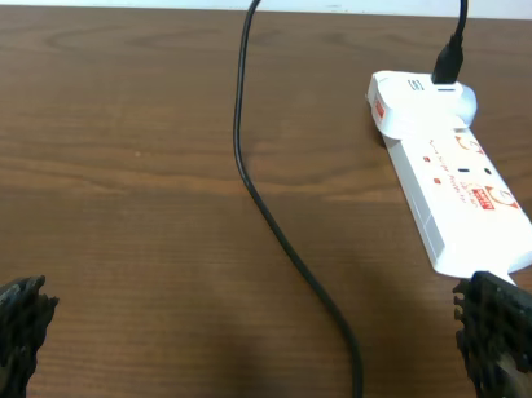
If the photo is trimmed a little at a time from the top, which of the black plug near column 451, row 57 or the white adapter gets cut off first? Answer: the black plug
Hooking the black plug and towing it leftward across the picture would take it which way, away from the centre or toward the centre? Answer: toward the centre
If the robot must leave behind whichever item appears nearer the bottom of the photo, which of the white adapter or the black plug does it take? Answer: the black plug
